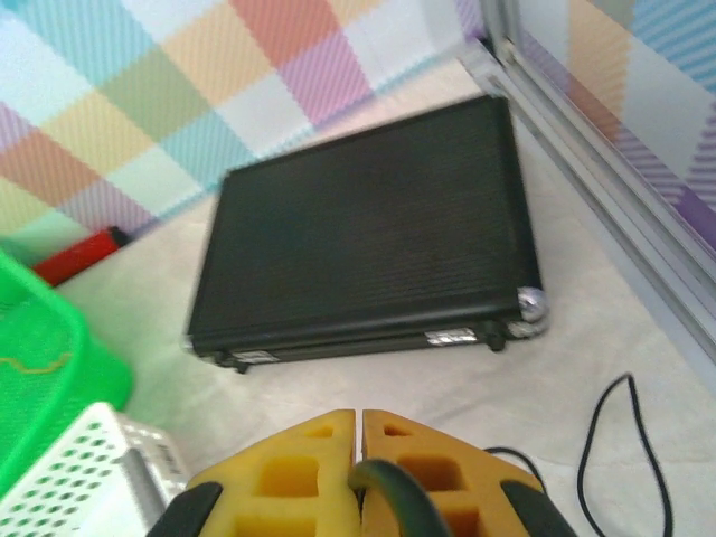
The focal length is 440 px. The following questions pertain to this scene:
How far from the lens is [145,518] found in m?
0.293

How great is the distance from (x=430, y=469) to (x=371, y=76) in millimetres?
544

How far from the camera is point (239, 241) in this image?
1.354 ft

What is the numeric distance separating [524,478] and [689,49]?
334mm

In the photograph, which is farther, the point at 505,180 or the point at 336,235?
the point at 336,235

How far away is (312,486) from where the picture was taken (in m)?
0.072

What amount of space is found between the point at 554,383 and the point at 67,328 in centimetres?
57.2

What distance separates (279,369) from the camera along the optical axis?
0.406 metres

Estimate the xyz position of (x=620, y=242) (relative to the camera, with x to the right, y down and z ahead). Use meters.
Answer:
(0.214, -0.022, 0.349)

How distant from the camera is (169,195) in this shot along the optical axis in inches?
23.90

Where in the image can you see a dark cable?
[386, 482]

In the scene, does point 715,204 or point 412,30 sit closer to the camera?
point 715,204

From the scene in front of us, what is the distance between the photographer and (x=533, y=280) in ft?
0.920

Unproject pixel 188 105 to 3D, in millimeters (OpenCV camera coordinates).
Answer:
(-193, -194, 515)

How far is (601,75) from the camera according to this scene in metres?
0.390

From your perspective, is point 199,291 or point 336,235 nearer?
point 336,235

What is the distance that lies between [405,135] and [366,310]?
16.4 cm

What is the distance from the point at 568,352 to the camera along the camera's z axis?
311mm
